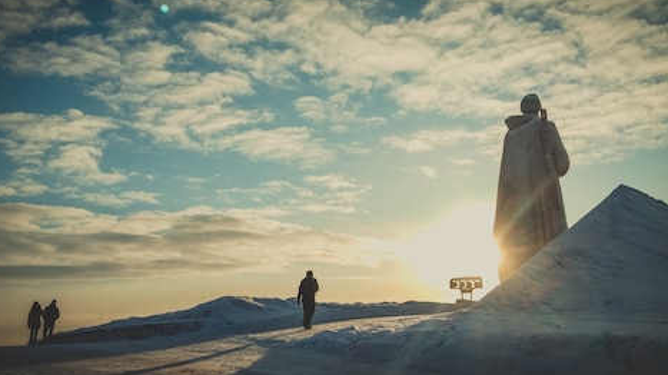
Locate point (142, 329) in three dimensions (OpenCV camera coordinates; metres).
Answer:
(-7.89, 5.87, 18.43)

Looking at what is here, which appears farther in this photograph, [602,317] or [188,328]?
[188,328]

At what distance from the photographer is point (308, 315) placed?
1462cm

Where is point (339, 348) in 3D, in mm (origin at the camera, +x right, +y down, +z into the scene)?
(110, 3072, 8490)

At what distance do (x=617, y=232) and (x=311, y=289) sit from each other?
914 cm

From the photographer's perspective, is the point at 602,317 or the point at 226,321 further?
the point at 226,321

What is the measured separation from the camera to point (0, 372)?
620 centimetres

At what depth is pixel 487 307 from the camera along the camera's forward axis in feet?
29.3

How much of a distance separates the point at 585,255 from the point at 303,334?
701cm

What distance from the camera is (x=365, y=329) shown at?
377 inches

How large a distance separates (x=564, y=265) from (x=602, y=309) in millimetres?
1837

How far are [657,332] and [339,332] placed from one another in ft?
18.4

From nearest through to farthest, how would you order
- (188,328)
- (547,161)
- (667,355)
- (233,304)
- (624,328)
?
(667,355)
(624,328)
(547,161)
(188,328)
(233,304)

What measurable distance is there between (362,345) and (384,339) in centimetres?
43

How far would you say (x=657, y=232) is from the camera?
1001 cm

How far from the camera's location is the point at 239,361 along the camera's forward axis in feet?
25.1

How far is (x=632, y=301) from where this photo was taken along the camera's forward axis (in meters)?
7.66

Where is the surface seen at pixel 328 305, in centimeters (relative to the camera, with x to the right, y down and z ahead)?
(-32, 663, 2500)

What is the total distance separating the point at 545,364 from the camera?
577 centimetres

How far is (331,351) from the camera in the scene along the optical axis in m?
8.55

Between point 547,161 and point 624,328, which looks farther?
point 547,161

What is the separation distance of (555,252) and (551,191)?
563cm

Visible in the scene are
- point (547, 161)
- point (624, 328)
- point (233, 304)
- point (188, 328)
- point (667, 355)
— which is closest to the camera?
point (667, 355)
